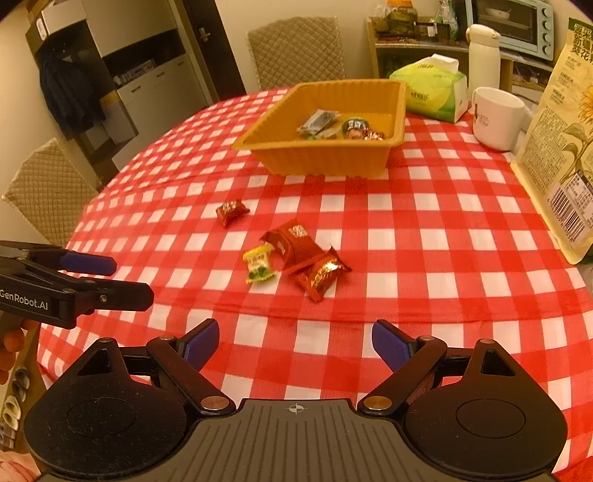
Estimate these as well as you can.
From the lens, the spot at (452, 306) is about 21cm away.
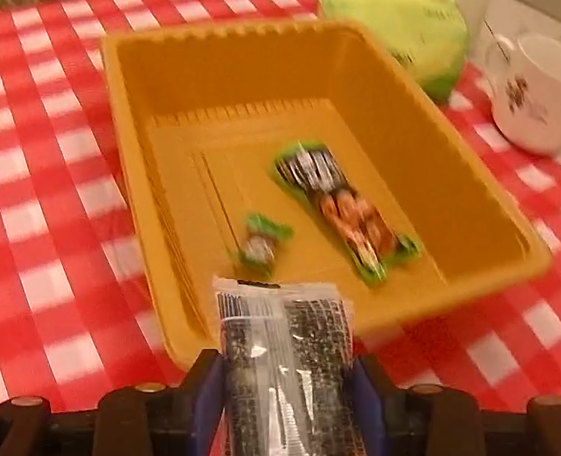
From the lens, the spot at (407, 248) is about 35cm away.
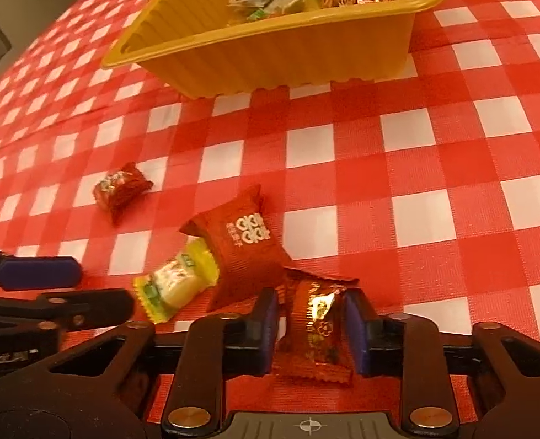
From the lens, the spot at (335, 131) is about 23cm away.
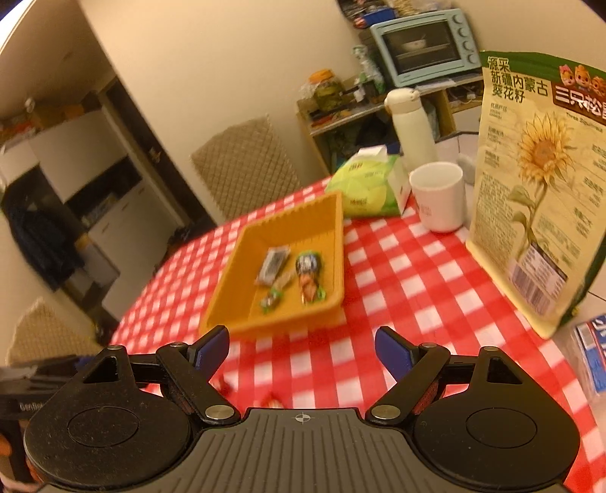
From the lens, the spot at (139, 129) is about 267cm away.
